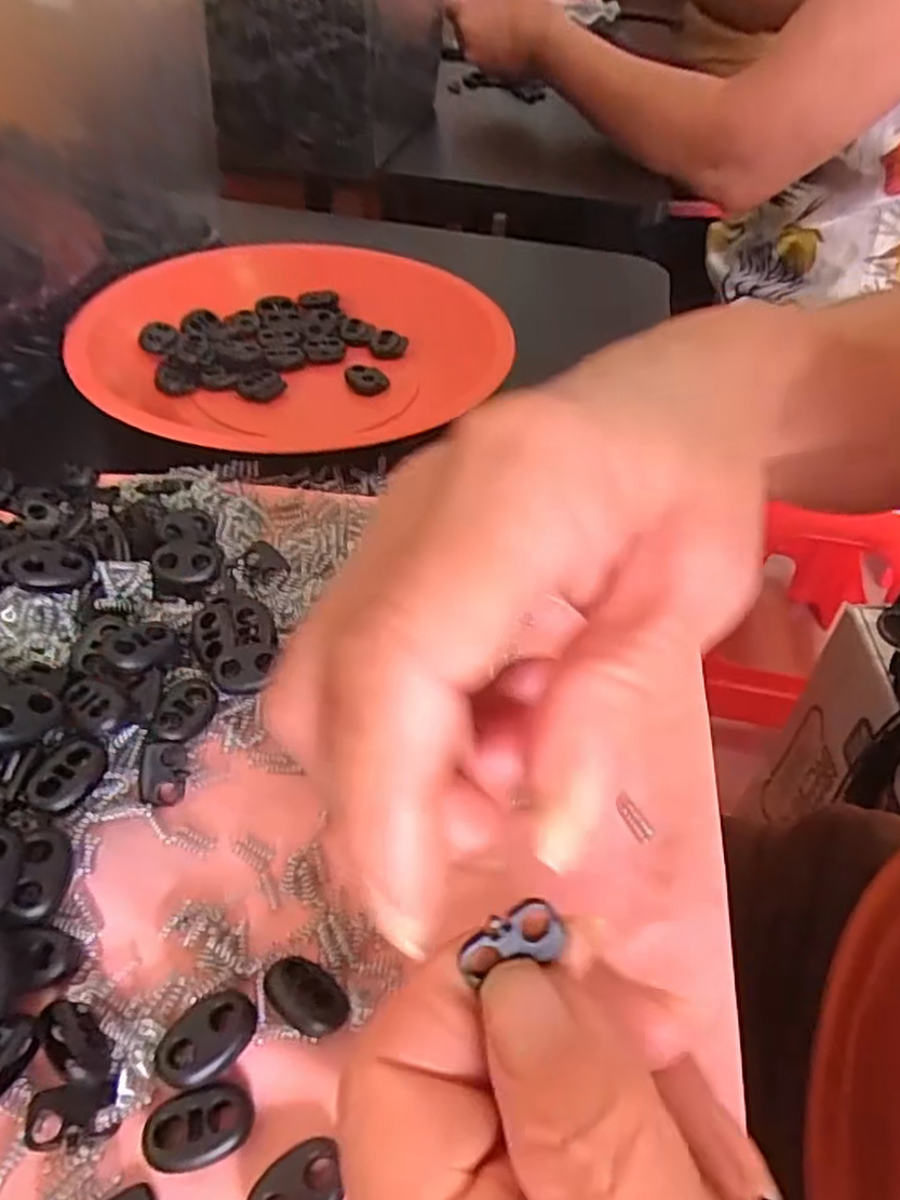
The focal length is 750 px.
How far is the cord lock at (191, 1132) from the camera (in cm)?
15.8
